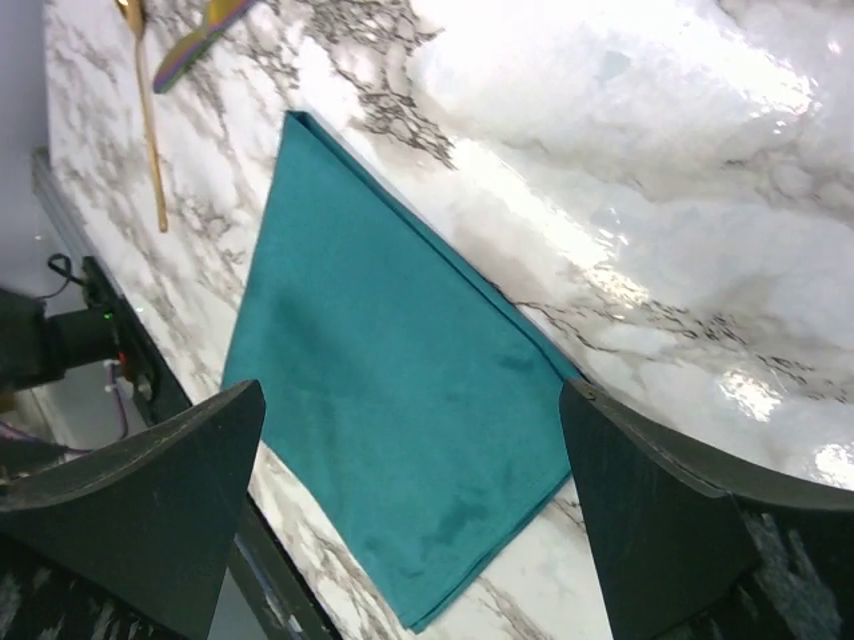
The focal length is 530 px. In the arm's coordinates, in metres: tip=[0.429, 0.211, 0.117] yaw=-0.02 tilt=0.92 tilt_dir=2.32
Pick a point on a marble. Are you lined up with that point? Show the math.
Marble: at (635, 163)
Where the gripper would land if it went straight down: (573, 322)
Offset right in the image ~ 0.022 m
Offset up in the image ~ 0.062 m
Image right, in the arm's axes = (cos(yaw), sin(yaw)) = (cos(-0.02), sin(-0.02)) = (1.000, -0.020)
Image up, in the arm's axes = (-sin(yaw), cos(yaw)) = (0.020, 1.000)
Move = offset right * image right + offset up * image up = 0.022 * (1.000, -0.020) + 0.062 * (0.020, 1.000) = (0.023, 0.062) m
Goal = tip + move = (0.429, 0.211) + (0.023, 0.062) = (0.452, 0.273) m
Distance to move = sqrt(0.023**2 + 0.062**2) = 0.066 m
Lined up (within 0.02 m)? 0.066 >= 0.02, so no
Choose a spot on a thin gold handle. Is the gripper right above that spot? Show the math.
Thin gold handle: at (140, 52)
Where the gripper would land if it went straight down: (573, 322)
Offset right in the image ~ -0.385 m
Offset up in the image ~ 0.163 m
Image right, in the arm's axes = (cos(yaw), sin(yaw)) = (cos(-0.02), sin(-0.02)) = (1.000, -0.020)
Image up, in the arm's axes = (-sin(yaw), cos(yaw)) = (0.020, 1.000)
Move = offset right * image right + offset up * image up = -0.385 * (1.000, -0.020) + 0.163 * (0.020, 1.000) = (-0.382, 0.171) m
Goal = tip + move = (0.429, 0.211) + (-0.382, 0.171) = (0.047, 0.382) m
Distance to move = sqrt((-0.382)**2 + 0.171**2) = 0.419 m
Lined up (within 0.02 m)? 0.419 >= 0.02, so no
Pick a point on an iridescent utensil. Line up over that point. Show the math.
Iridescent utensil: at (208, 34)
Where the gripper would land if it went straight down: (573, 322)
Offset right in the image ~ -0.264 m
Offset up in the image ~ 0.155 m
Image right, in the arm's axes = (cos(yaw), sin(yaw)) = (cos(-0.02), sin(-0.02)) = (1.000, -0.020)
Image up, in the arm's axes = (-sin(yaw), cos(yaw)) = (0.020, 1.000)
Move = offset right * image right + offset up * image up = -0.264 * (1.000, -0.020) + 0.155 * (0.020, 1.000) = (-0.261, 0.160) m
Goal = tip + move = (0.429, 0.211) + (-0.261, 0.160) = (0.168, 0.371) m
Distance to move = sqrt((-0.261)**2 + 0.160**2) = 0.306 m
Lined up already (within 0.02 m)? 0.306 >= 0.02, so no
